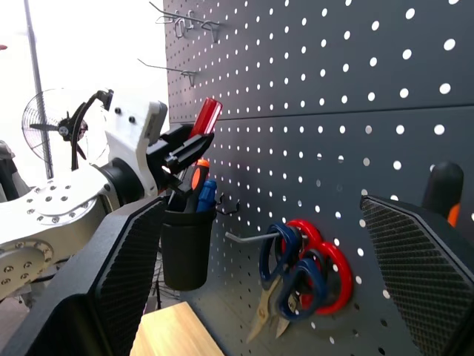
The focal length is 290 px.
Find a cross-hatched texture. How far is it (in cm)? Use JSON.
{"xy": [430, 292], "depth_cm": 7.0}
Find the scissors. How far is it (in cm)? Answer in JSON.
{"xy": [293, 268], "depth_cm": 25.0}
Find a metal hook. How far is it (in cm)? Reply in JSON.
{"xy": [187, 73], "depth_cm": 50.8}
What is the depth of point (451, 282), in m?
0.06
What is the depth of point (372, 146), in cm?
20.2
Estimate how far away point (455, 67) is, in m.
0.16
